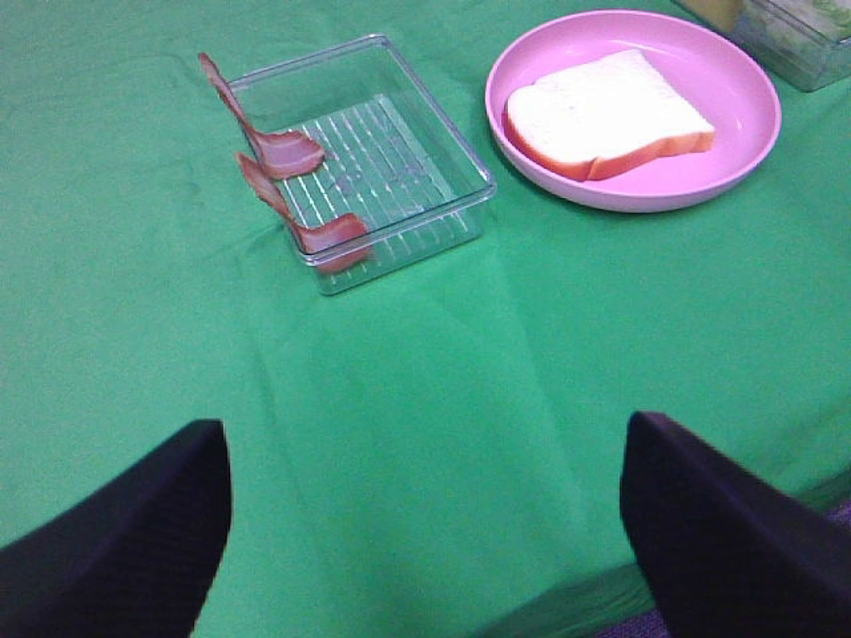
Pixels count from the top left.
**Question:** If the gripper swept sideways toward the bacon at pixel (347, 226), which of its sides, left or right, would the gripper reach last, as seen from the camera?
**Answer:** left

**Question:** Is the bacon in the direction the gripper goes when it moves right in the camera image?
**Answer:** no

